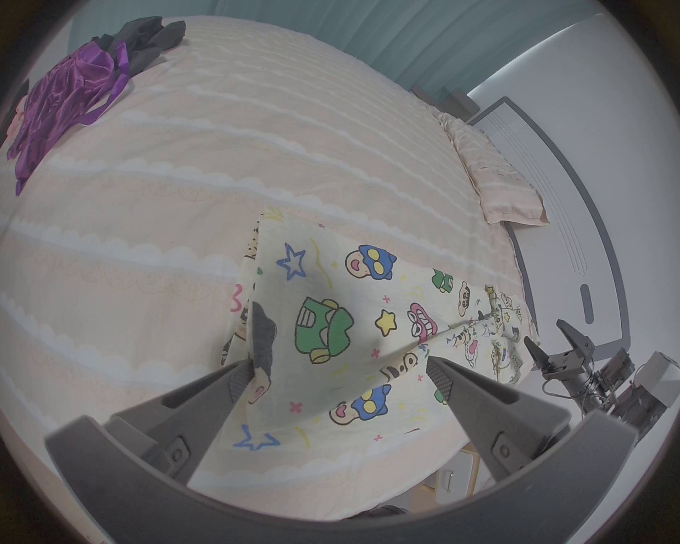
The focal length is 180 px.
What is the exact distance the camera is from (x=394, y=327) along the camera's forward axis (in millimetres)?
157

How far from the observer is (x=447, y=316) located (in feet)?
0.71

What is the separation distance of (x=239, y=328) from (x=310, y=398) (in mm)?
67

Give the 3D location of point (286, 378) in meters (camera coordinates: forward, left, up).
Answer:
(0.107, 0.034, -0.069)

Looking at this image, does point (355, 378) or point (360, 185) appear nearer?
point (355, 378)

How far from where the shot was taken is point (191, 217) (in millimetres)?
113

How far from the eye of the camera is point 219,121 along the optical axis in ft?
0.47

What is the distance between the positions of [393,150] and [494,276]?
0.39m

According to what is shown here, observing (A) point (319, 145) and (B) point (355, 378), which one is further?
(A) point (319, 145)

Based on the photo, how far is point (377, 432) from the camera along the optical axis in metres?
0.13

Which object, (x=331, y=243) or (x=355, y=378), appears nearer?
(x=355, y=378)

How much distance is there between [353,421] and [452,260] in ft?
0.89

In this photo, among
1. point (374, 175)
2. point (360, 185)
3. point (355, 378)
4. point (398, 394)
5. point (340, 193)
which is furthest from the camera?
point (374, 175)

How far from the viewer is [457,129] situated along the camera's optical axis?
0.63 meters

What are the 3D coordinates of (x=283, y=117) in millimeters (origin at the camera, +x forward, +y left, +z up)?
(191, 74, 202)

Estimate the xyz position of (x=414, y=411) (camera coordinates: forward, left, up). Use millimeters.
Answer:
(152, -76, -142)

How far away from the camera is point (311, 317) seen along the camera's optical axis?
128 millimetres

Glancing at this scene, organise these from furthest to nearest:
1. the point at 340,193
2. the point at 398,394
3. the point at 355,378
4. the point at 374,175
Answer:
the point at 374,175 > the point at 340,193 > the point at 398,394 > the point at 355,378

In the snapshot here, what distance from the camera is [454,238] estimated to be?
30.8 cm

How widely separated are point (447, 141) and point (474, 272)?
2.088 feet

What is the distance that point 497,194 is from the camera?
49.5 centimetres

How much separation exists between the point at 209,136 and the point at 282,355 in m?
0.21

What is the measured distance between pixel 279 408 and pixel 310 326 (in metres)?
0.06
